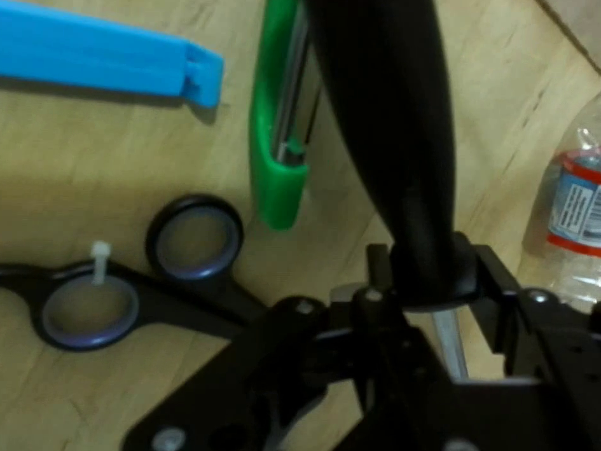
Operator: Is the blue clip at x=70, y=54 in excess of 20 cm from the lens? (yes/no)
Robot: No.
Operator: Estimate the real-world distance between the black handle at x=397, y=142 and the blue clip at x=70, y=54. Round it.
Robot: 7 cm.
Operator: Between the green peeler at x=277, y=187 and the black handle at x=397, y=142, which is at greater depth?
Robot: The green peeler.
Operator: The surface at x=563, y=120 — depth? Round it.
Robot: 21 cm.
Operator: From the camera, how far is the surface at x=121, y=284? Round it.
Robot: 14 cm.
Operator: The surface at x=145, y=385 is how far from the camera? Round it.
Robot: 16 cm.
